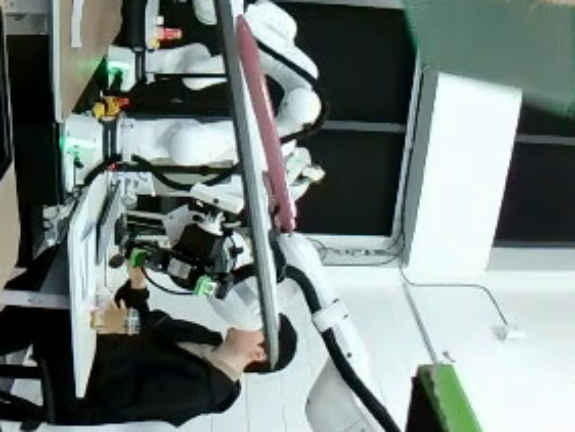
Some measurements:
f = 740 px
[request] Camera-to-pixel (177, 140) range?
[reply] Around 2.02 m.
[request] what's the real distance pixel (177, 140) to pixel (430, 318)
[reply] ~3.42 m
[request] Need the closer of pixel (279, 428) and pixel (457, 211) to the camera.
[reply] Pixel (279, 428) is closer.
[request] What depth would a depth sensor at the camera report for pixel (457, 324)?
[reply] Approximately 4.98 m.
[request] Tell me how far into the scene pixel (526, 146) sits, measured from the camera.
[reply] Estimated at 5.31 m.
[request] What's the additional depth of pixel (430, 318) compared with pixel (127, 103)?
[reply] Close to 2.71 m.
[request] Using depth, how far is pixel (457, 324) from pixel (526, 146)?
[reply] 1.42 m
